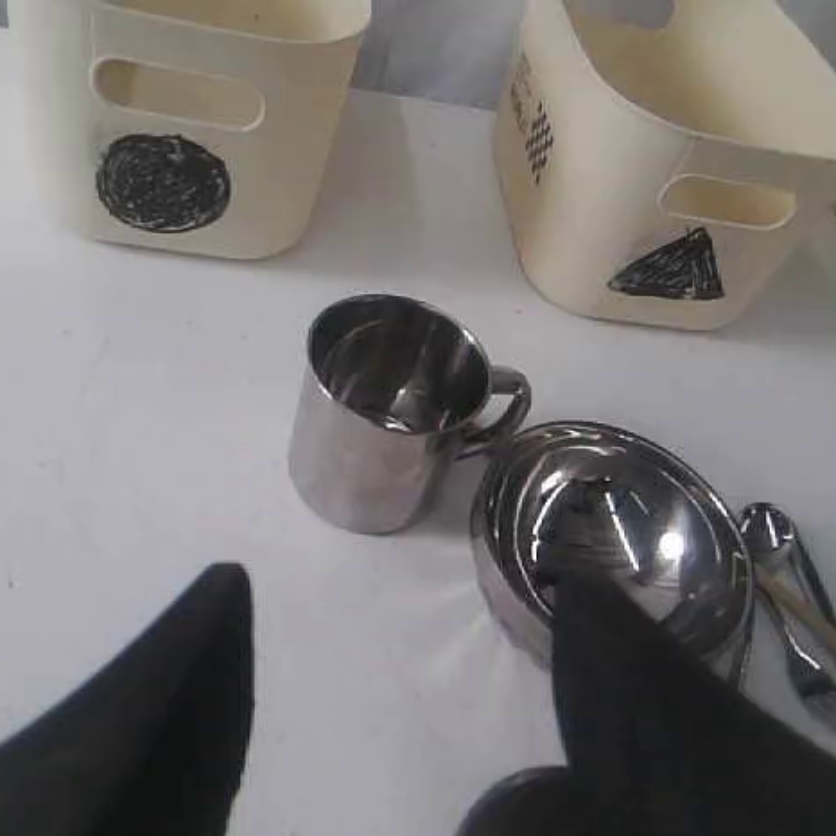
**Question:** Turning the image 90 degrees clockwise, in which half would the circle bin seen at (230, 160) land, bottom or top?
(a) bottom (b) top
**Answer:** b

**Question:** If a hand at the photo's centre retreats from the circle bin seen at (230, 160), does it go right or left?
(a) left (b) right
**Answer:** b

